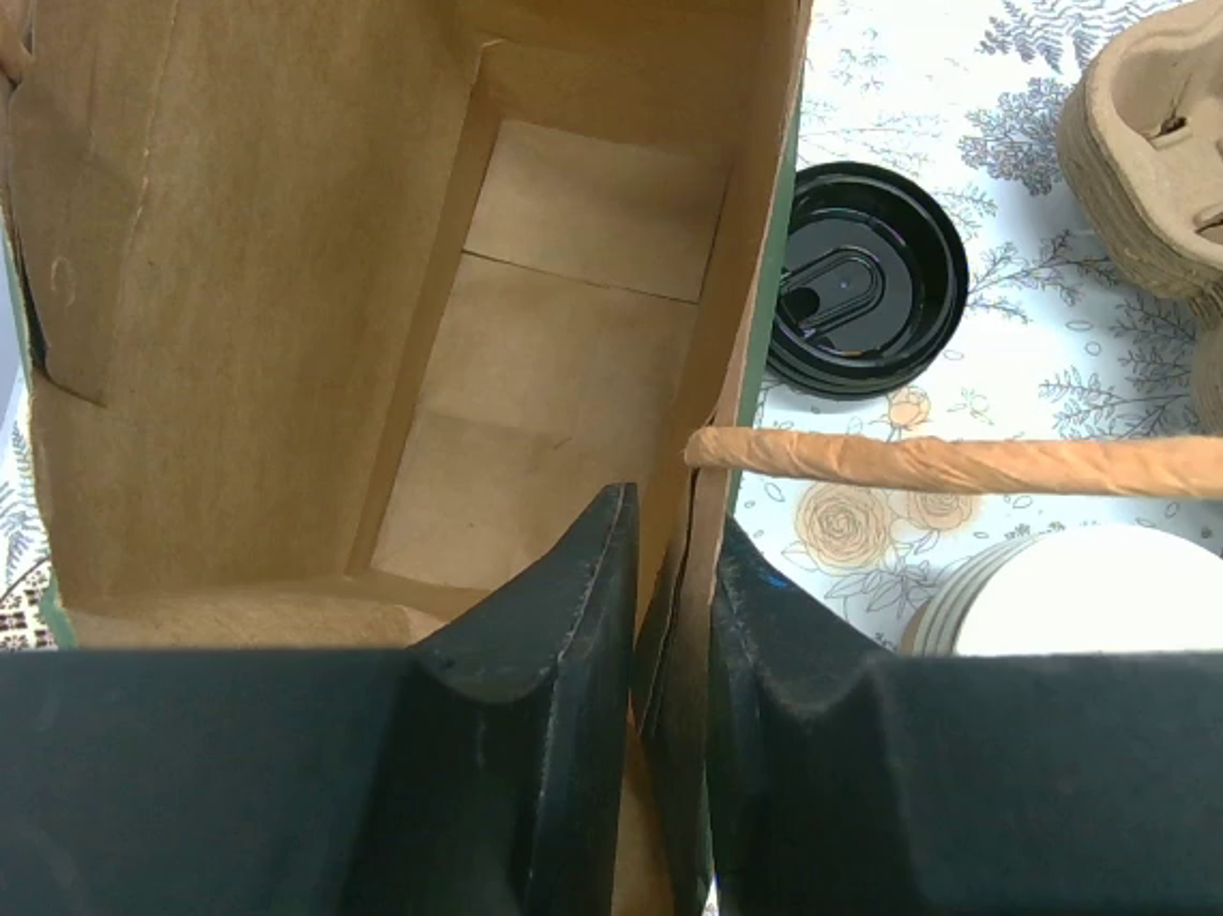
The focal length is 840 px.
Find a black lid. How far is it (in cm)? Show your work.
Location: (874, 267)
Endpoints: (855, 398), (892, 174)
Span in pixels = √((892 - 855)² + (398 - 174)²) = 227 px
Real span ≈ 9.1 cm
Depth = focal length × real span / span in pixels = 840 × 9.1 / 227 = 33.7 cm
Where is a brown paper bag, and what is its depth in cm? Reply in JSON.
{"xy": [393, 174], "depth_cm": 24.8}
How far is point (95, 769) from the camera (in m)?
0.031
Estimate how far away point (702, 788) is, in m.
0.105
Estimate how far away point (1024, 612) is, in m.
0.212
